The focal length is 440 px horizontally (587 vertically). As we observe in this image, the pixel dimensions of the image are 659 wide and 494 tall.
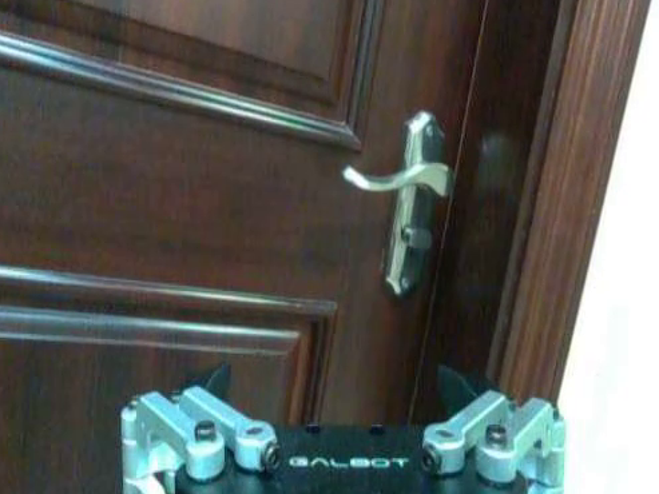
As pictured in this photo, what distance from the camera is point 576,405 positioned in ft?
1.652

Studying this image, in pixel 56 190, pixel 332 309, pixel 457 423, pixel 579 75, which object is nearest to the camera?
pixel 457 423

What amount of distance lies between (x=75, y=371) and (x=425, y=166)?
0.357m

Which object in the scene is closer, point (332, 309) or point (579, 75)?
point (579, 75)

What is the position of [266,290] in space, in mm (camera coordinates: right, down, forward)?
(-64, 32, 438)

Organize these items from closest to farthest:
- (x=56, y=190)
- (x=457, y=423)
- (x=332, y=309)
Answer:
(x=457, y=423) < (x=56, y=190) < (x=332, y=309)

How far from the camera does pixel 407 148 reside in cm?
46.5

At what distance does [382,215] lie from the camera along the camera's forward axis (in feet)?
1.544

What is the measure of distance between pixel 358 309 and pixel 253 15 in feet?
0.824

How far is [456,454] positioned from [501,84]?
14.98 inches

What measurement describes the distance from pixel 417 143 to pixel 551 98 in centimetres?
12.8

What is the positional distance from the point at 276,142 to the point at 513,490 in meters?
0.331

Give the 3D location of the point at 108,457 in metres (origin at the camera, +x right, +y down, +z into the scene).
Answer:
(-0.213, 0.152, 0.412)

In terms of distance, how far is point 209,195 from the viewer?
1.308 ft

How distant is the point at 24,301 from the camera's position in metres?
0.358

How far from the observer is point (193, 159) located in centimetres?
38.7

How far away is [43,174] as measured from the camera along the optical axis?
1.133 ft

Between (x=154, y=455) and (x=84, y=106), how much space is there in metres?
0.280

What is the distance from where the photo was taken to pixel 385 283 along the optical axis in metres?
0.487

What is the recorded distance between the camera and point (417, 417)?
52.2cm

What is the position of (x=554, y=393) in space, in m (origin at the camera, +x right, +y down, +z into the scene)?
(0.220, 0.107, 0.434)

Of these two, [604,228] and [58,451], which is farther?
[604,228]
